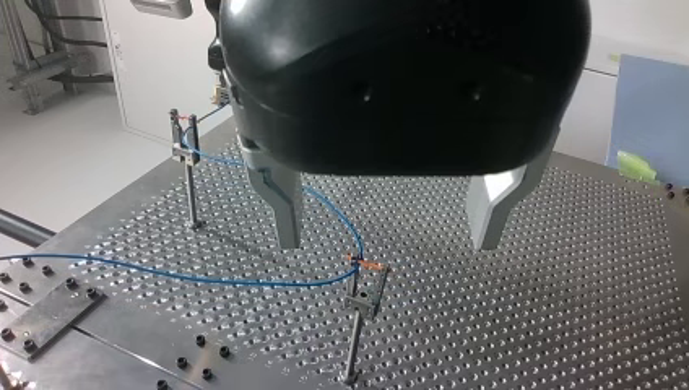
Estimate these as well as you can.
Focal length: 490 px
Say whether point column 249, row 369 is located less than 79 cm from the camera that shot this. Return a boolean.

true

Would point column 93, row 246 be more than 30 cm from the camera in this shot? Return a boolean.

true

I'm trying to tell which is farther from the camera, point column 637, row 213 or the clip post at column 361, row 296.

point column 637, row 213

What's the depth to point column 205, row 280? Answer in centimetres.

58.0 cm

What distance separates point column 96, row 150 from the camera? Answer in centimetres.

202.9 cm

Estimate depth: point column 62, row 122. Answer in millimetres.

2164 mm

